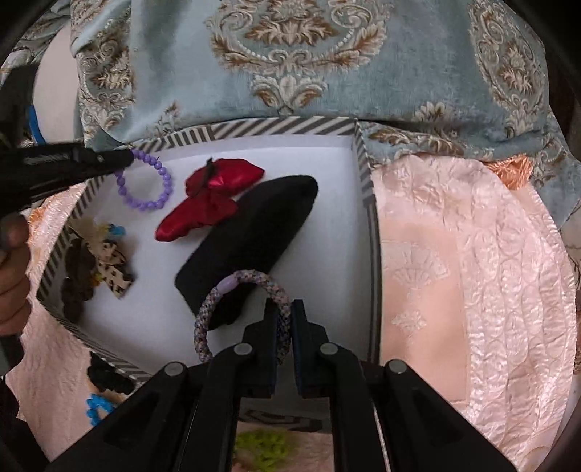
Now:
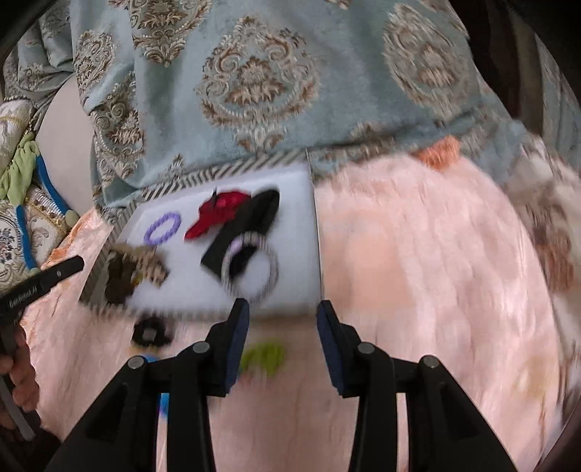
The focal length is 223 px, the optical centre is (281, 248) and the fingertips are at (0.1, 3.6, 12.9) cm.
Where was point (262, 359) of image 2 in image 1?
[260, 452]
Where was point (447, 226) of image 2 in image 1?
[516, 277]
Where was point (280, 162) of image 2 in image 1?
[313, 129]
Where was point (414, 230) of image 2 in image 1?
[483, 275]
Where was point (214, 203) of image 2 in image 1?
[207, 178]
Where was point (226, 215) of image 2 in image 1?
[221, 206]
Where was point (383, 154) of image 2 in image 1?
[456, 154]
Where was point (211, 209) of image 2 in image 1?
[202, 187]
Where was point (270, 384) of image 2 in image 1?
out of view
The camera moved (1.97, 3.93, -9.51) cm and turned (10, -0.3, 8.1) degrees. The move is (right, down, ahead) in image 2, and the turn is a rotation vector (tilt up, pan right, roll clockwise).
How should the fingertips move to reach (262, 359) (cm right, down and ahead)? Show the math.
Same point in image 1: (260, 452)
Lens distortion: too large to triangulate
Estimated depth ≈ 15.9 cm
Right of the camera ≈ -1.4 cm
Down from the camera ≈ 8.8 cm
Offset = (right, down, depth) - fingertips = (-1.4, 8.8, 15.9) - (0.1, 3.6, 12.9) = (-1.5, 5.2, 3.0) cm
If I closed now, would that point be between the fingertips? no
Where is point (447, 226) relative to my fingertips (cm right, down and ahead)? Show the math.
Same point in image 1: (516, 277)
Lens distortion: too large to triangulate
Estimated depth ≈ 19.7 cm
Right of the camera ≈ 18.6 cm
Down from the camera ≈ -2.5 cm
Offset = (right, down, depth) - fingertips = (18.6, -2.5, 19.7) - (0.1, 3.6, 12.9) = (18.5, -6.1, 6.8) cm
If I closed now, would that point be between the fingertips? no
